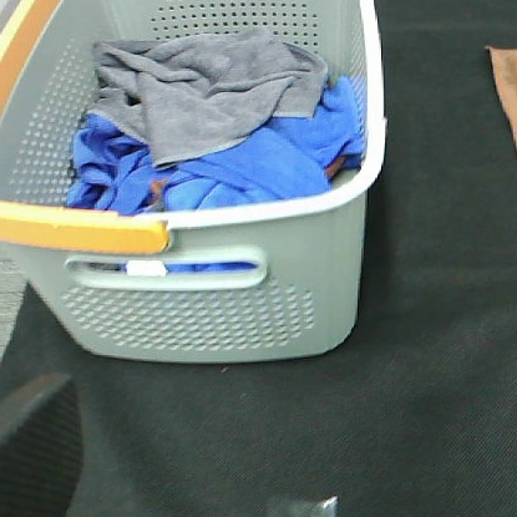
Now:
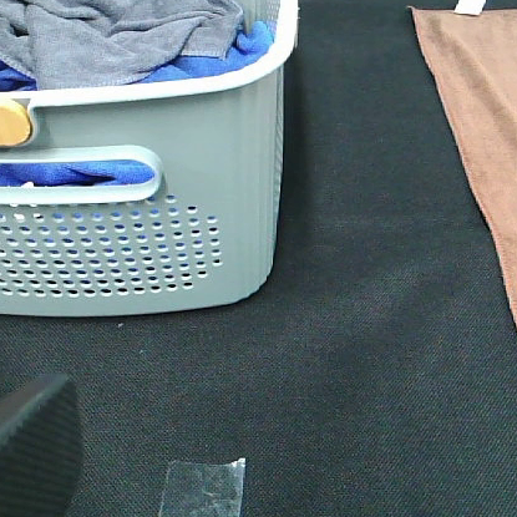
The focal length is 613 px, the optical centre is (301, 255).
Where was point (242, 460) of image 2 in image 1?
[333, 498]
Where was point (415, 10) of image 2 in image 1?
[493, 50]
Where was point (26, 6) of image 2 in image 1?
[137, 74]
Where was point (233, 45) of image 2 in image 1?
[320, 103]
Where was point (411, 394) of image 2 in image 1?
[483, 446]
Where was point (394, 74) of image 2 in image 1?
[471, 120]
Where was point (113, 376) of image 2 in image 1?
[221, 418]
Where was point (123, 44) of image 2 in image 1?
[222, 107]
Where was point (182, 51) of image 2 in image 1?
[274, 113]
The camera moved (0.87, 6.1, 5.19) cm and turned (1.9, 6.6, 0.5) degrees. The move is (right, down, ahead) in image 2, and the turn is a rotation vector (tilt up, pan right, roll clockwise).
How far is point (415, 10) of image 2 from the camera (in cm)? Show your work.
Match in image 1: (493, 50)
Lens distortion: small
Without the rotation = (493, 50) rotated by (-1.9, -6.6, -0.5) degrees = (415, 76)
Disparity in y = 76 - 10 = 66 px
Pixels from centre = 76 - 255 = -179 px
Depth = (focal length * move down - pixels from centre * move ahead) / disparity = (613 * 6.1 - (-179) * 5.19) / 66 = (3739.3 - (-929.01)) / 66 = 4668.31 / 66 = 70.7 cm
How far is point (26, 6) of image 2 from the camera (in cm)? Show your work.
Match in image 1: (137, 74)
Lens distortion: small
Without the rotation = (137, 74) rotated by (-1.9, -6.6, -0.5) degrees = (59, 91)
Disparity in y = 91 - 6 = 85 px
Pixels from centre = 91 - 255 = -164 px
Depth = (focal length * move down - pixels from centre * move ahead) / disparity = (613 * 6.1 - (-164) * 5.19) / 85 = (3739.3 - (-851.16)) / 85 = 4590.46 / 85 = 54.0 cm
